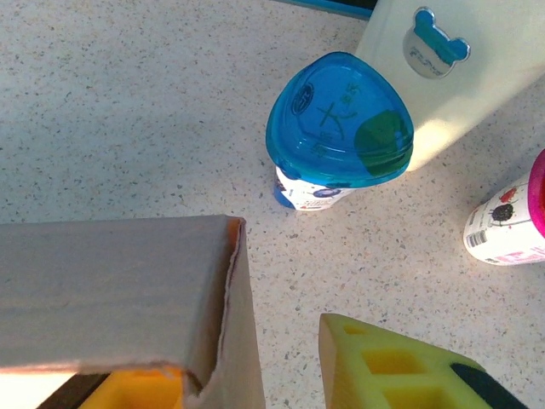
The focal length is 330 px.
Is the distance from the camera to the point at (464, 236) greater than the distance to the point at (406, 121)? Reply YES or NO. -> YES.
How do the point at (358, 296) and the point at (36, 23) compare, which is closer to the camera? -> point at (358, 296)
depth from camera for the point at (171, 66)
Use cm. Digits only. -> 33.4
